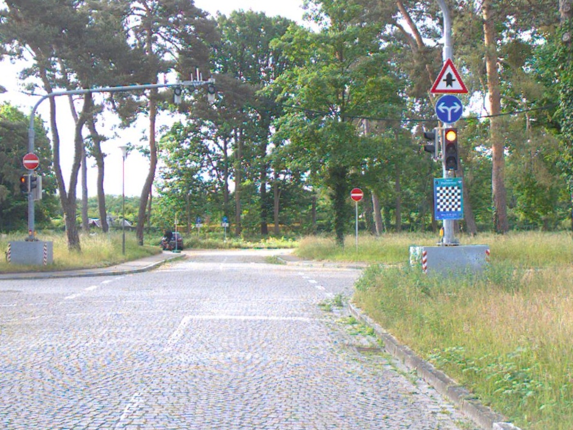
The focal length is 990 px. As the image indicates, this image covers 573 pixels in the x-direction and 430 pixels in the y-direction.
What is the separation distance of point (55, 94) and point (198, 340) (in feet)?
87.9

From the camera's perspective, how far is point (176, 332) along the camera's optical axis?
1483 cm

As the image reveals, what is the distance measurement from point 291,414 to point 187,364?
313cm

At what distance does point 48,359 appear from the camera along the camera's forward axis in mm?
12140

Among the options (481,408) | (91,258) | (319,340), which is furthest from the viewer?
(91,258)

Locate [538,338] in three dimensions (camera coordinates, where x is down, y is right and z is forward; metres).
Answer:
(1.12, 2.39, 9.40)

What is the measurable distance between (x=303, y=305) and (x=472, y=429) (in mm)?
12353

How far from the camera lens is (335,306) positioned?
2062 centimetres

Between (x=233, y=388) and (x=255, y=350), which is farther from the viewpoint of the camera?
(x=255, y=350)

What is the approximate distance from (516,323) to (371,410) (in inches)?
85.9

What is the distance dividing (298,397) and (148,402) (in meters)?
1.43

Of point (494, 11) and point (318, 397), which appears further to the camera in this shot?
point (494, 11)

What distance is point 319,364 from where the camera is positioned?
11620 millimetres

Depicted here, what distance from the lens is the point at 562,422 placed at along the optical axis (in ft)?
24.9

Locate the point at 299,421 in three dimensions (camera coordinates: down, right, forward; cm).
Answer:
(160, 11, 806)

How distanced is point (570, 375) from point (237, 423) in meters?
2.86

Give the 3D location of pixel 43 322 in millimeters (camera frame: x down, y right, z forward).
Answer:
(1823, -4335, 17610)

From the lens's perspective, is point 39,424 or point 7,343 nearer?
point 39,424

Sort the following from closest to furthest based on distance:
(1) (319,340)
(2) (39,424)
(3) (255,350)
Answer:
(2) (39,424), (3) (255,350), (1) (319,340)

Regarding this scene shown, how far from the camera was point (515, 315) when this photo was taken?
33.9ft

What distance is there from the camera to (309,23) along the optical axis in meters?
52.3

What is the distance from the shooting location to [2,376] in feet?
35.1

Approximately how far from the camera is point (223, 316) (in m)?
17.7
